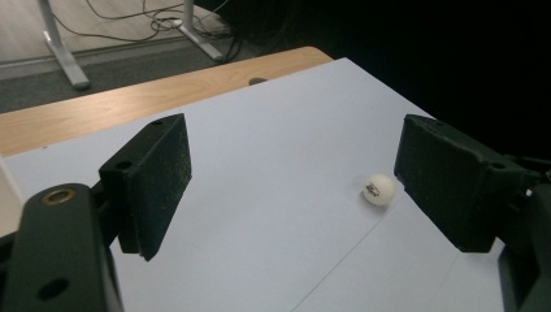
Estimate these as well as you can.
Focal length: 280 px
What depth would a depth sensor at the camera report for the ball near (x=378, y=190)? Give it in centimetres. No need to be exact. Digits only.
35

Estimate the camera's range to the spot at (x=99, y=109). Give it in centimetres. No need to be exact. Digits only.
40

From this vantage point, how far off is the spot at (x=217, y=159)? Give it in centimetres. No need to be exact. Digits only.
36

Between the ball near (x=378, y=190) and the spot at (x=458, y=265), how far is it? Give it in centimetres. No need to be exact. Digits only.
13

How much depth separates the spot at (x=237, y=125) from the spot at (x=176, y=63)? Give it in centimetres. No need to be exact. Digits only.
134

